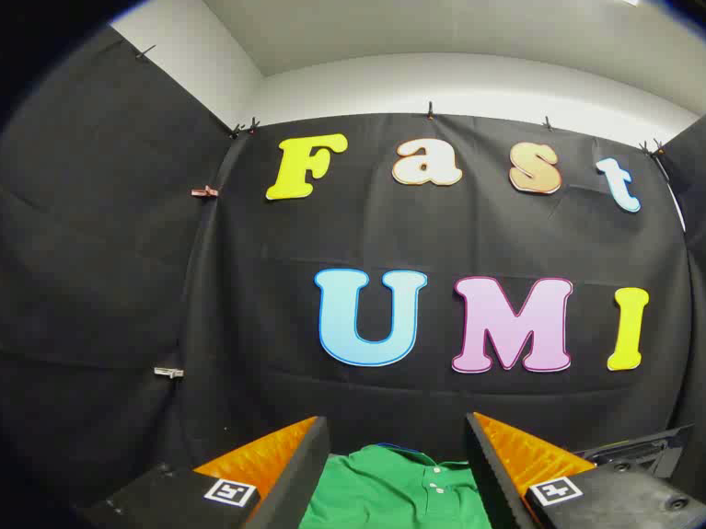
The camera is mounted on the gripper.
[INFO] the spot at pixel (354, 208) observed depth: 953 mm
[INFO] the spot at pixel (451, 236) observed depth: 852 mm
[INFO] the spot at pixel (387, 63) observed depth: 1287 mm
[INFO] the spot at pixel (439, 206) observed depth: 892 mm
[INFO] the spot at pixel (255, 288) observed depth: 941 mm
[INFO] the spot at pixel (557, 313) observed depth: 697 mm
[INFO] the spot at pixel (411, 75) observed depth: 1205 mm
